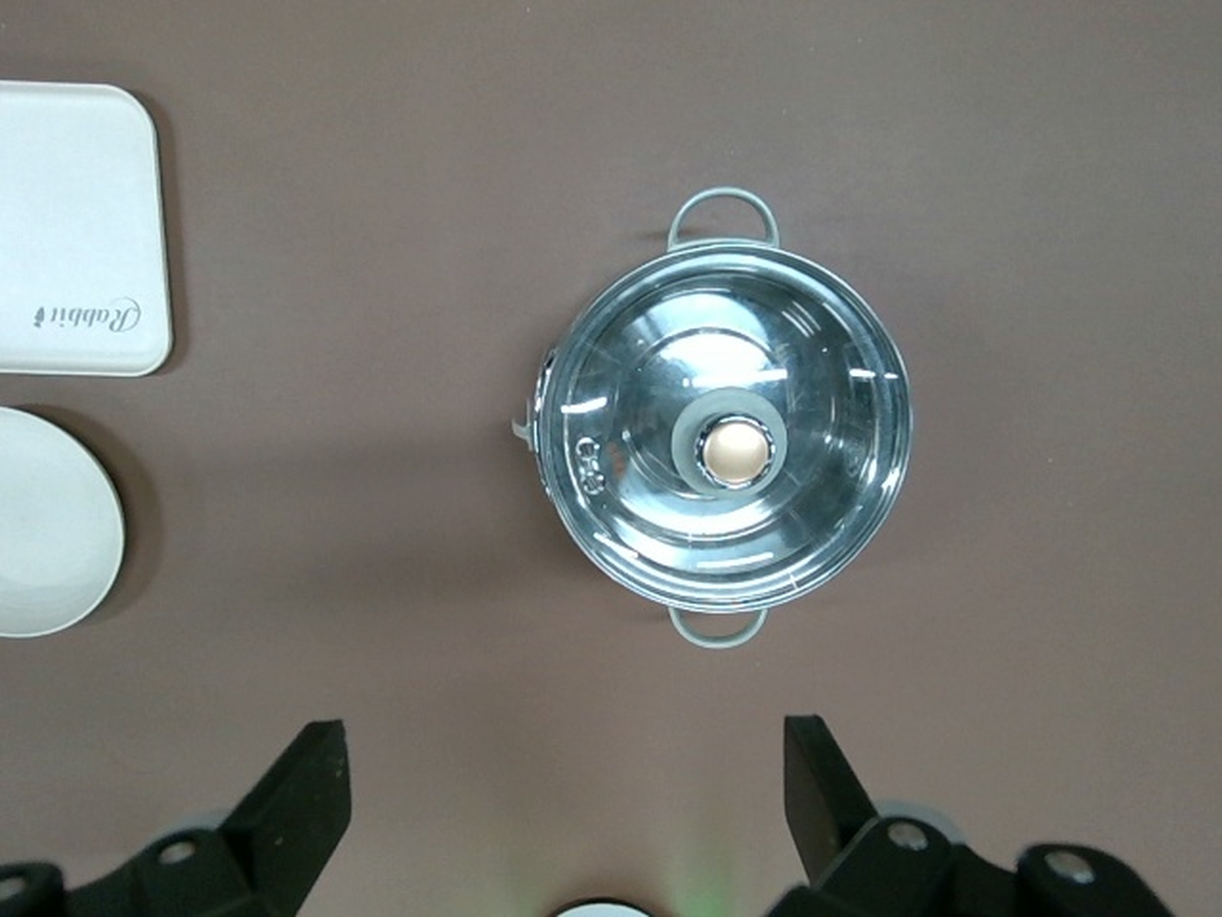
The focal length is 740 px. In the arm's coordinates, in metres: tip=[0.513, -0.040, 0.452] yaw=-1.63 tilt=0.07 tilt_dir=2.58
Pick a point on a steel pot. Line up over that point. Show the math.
Steel pot: pixel (718, 425)
Where the gripper would land: (613, 448)
Offset right in the picture ≈ 0.064 m
Offset up in the picture ≈ 0.032 m
Picture right, in the arm's axes = (cos(yaw), sin(yaw)) = (cos(-1.63), sin(-1.63)) = (-0.059, -0.998)
Picture up, in the arm's axes = (-sin(yaw), cos(yaw)) = (0.998, -0.059)
Move = offset right * picture right + offset up * picture up = 0.064 * (-0.059, -0.998) + 0.032 * (0.998, -0.059) = (0.028, -0.066) m
New position = tip + move = (0.513, -0.040) + (0.028, -0.066) = (0.541, -0.106) m
Distance to move = sqrt(0.028^2 + (-0.066)^2) = 0.072 m
Lined up already (within 0.02 m)? 0.072 >= 0.02, so no
